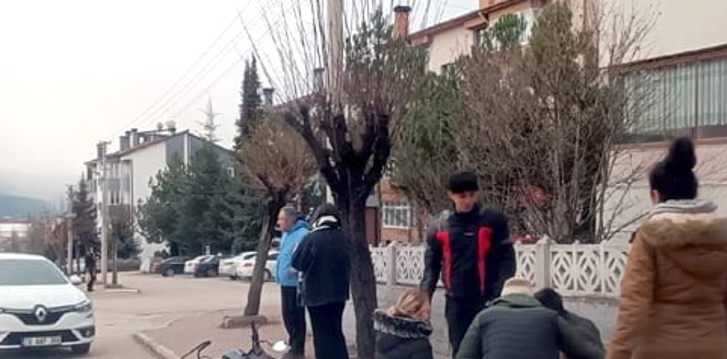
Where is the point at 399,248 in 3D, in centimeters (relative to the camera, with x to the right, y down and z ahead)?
(49, 92, 1321)

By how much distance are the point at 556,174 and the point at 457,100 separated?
2.50 meters

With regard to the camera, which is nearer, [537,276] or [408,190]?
[537,276]

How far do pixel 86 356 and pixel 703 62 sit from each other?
967 centimetres

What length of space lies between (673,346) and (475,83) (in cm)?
771

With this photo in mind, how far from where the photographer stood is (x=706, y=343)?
445 cm

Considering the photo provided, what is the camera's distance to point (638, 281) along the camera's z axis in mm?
4432

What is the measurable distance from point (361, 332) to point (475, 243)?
377cm

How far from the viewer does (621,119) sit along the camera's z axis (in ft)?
36.8

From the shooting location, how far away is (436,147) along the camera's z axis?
46.6ft

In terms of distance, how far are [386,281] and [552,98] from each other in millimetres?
3834

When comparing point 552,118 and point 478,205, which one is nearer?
point 478,205

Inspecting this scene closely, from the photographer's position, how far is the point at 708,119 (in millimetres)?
12804

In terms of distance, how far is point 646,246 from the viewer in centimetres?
445

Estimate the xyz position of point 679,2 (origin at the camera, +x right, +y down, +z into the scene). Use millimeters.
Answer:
(4175, -2349, 12898)

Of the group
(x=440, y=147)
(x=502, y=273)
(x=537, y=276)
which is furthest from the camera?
(x=440, y=147)

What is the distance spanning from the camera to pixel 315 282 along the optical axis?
998cm

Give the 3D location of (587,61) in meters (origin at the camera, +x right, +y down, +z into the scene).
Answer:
(2.54, -1.35, 11.11)

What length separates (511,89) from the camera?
11294mm

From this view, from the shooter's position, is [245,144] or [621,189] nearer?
[621,189]

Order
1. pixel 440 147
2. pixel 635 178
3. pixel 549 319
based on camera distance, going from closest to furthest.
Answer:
pixel 549 319
pixel 635 178
pixel 440 147

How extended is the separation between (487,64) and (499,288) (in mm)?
4728

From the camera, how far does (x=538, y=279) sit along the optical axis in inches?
380
